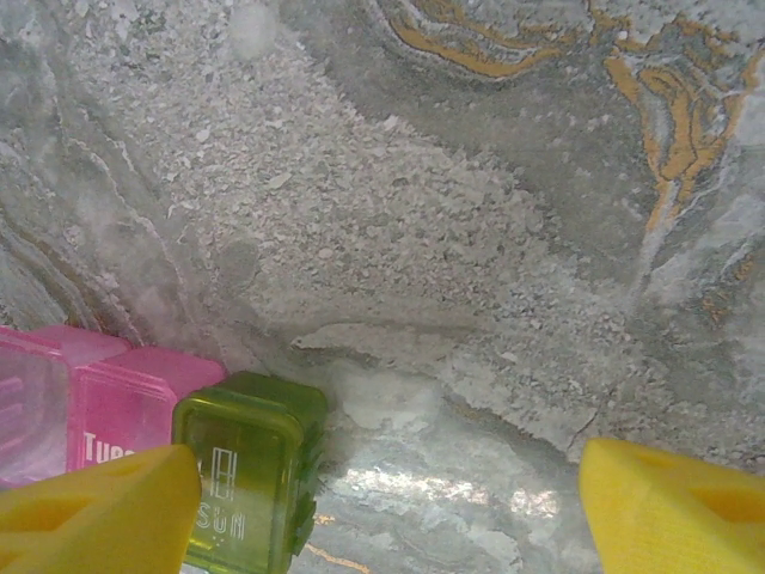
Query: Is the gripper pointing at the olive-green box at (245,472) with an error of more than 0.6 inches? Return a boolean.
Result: true
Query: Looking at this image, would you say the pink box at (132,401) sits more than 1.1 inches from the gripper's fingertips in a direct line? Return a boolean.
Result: true
